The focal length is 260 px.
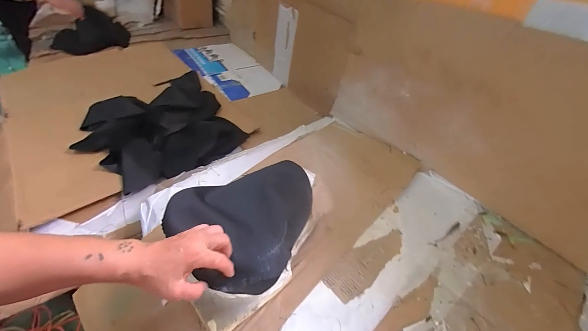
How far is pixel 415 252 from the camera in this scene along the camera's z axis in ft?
2.018

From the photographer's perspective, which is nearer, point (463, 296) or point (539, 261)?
point (463, 296)

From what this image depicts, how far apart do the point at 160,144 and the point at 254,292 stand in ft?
2.081

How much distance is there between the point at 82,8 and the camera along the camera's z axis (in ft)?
5.128

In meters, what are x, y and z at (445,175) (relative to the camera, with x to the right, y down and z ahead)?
(0.458, 0.030, 0.786)

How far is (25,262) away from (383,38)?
37.12 inches

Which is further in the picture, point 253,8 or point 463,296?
point 253,8

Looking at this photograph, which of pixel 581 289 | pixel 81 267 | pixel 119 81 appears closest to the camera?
pixel 81 267

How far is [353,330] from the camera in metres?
0.494

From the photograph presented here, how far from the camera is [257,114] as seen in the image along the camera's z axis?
1.115 meters

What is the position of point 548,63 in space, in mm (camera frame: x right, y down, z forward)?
(551, -221, 563)

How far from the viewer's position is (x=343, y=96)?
0.988 meters

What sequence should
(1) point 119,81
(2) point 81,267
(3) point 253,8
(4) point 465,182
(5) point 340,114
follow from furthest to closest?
1. (3) point 253,8
2. (1) point 119,81
3. (5) point 340,114
4. (4) point 465,182
5. (2) point 81,267

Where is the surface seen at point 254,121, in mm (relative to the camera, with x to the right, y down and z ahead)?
(-168, -187, 1085)

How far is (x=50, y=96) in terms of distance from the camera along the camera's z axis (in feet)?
3.649

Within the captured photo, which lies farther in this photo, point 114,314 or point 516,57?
point 516,57

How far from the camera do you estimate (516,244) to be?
2.083 feet

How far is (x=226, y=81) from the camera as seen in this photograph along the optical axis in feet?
4.438

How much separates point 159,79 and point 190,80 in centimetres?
15.7

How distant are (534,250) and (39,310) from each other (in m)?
1.763

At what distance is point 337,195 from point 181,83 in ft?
3.248

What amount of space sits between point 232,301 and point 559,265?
729 mm

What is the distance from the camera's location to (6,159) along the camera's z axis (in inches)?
34.27
